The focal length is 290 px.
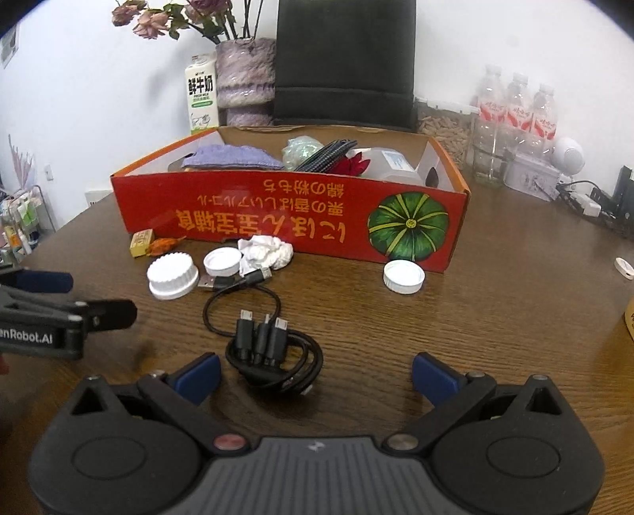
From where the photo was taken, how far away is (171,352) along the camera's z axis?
0.164 metres

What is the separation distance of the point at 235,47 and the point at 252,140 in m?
0.234

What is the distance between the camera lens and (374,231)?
21.5 cm

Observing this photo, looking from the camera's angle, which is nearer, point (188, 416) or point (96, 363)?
point (188, 416)

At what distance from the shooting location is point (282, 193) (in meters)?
0.210

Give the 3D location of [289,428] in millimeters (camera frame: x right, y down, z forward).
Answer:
(-14, 69, 131)

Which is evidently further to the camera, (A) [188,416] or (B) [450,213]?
(B) [450,213]

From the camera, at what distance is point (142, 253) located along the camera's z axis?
0.246 m

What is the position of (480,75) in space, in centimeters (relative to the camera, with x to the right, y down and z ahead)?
(33.2, -42.9, 41.4)

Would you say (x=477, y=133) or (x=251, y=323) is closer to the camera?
(x=251, y=323)

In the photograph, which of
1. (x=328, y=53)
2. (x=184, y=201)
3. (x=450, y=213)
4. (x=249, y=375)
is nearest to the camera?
(x=249, y=375)

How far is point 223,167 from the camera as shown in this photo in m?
0.250

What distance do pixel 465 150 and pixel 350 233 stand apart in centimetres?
38.8

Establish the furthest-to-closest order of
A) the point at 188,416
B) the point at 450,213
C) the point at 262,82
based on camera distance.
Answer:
the point at 262,82 → the point at 450,213 → the point at 188,416

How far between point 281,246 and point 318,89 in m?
0.396

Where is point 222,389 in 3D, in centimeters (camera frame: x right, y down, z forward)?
(-5.1, 5.6, 14.6)

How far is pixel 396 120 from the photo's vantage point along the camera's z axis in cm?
44.3

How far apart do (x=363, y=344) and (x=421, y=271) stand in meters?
0.079

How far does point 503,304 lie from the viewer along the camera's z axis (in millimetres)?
198

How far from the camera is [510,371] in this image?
0.494ft

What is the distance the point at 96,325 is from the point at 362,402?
5.99 inches

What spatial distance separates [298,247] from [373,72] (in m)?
0.387

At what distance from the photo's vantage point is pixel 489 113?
0.415 m
